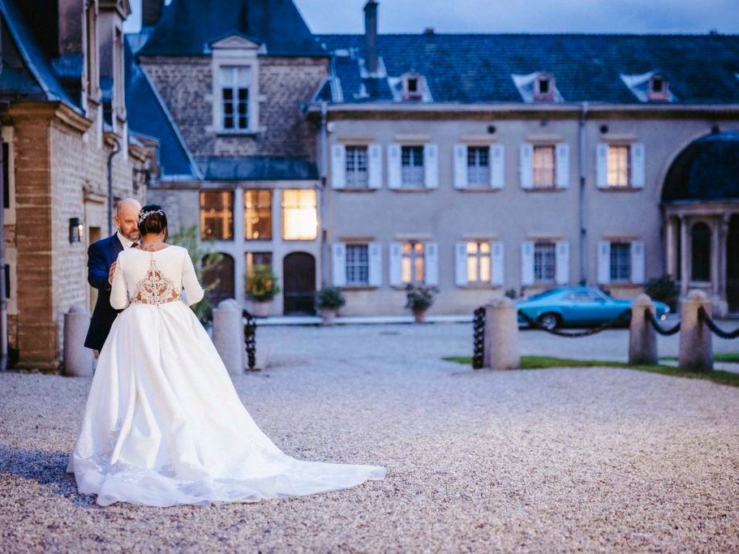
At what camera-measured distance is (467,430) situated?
29.4 feet

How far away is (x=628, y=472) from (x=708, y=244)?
25.8 meters

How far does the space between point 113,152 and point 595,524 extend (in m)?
13.6

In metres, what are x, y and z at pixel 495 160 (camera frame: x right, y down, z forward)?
(3.95, -3.67, 30.60)

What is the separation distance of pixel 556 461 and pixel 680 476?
0.92 metres

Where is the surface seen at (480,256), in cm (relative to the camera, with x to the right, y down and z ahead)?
(354, -65, 3105)

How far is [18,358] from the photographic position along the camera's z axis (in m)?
13.5

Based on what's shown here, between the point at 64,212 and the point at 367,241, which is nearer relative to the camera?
the point at 64,212

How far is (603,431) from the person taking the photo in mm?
8839

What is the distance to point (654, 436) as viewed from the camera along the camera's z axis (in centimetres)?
855

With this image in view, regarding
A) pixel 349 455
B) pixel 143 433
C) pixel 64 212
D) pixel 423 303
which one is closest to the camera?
pixel 143 433

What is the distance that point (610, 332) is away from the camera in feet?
87.3

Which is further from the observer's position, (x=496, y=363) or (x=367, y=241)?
(x=367, y=241)

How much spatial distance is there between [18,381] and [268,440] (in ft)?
19.6

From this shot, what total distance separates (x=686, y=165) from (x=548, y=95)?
4.88m

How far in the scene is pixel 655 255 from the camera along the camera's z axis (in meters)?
31.5

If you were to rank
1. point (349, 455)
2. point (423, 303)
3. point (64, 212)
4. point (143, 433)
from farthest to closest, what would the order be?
1. point (423, 303)
2. point (64, 212)
3. point (349, 455)
4. point (143, 433)

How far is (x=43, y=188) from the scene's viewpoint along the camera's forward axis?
1349 cm

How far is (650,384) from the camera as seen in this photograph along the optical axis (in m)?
12.4

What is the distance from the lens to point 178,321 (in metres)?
6.65

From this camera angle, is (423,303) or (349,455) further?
(423,303)

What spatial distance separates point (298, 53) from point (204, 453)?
26545 millimetres

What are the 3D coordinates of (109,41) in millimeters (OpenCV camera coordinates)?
(-4705, -4264, 17584)
